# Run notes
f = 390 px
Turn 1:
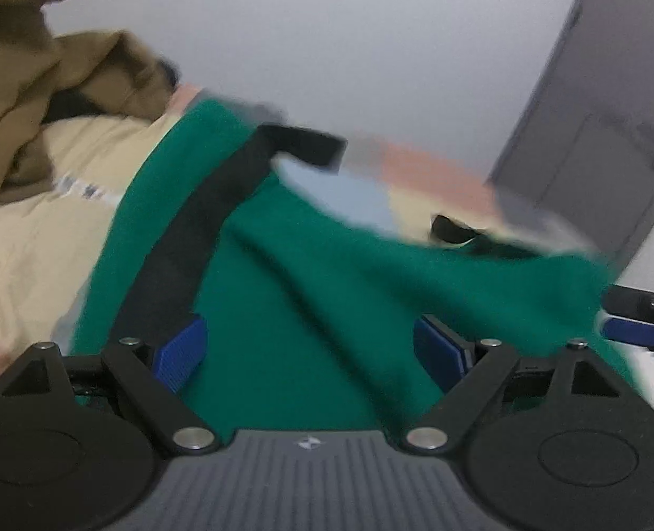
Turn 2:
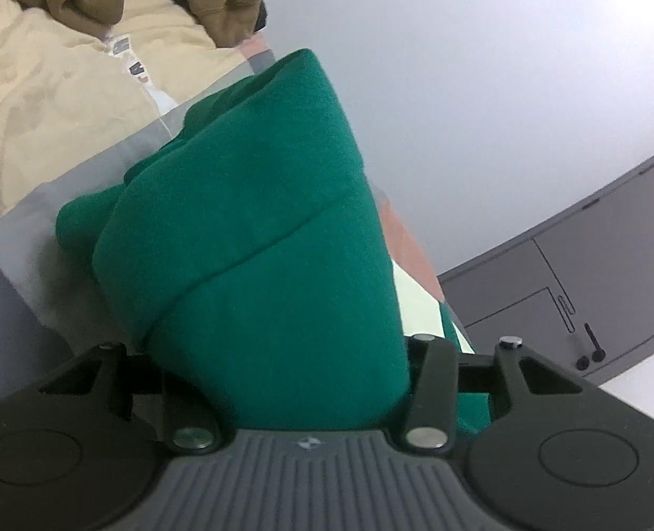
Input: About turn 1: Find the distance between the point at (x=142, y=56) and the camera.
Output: around 0.4 m
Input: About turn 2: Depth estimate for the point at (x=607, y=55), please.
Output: around 1.2 m
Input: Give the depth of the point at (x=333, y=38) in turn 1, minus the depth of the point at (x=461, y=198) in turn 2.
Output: -0.4 m
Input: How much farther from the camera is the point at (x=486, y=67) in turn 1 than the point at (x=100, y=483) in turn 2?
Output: 1.4 m
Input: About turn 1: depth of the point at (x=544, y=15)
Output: around 1.3 m
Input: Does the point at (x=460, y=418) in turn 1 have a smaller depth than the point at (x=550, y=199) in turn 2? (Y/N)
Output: Y
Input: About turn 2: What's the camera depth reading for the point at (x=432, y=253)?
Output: around 1.9 m
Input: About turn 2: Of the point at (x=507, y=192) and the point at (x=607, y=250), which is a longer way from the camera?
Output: the point at (x=507, y=192)
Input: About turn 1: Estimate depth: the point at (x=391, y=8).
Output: around 1.3 m
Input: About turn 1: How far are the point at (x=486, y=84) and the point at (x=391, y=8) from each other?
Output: around 0.6 m
